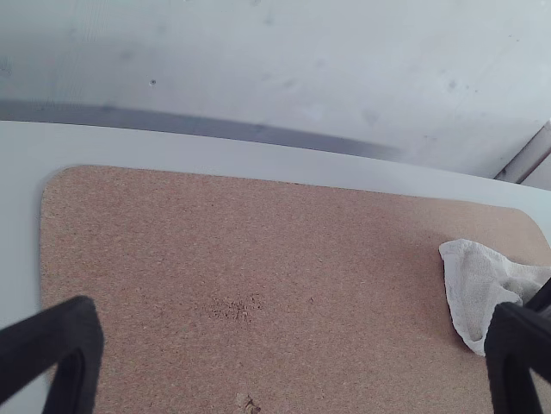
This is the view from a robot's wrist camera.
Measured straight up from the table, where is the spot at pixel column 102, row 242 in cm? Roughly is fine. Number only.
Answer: 0
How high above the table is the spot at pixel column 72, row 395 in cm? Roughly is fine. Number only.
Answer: 16
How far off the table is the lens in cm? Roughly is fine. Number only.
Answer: 26
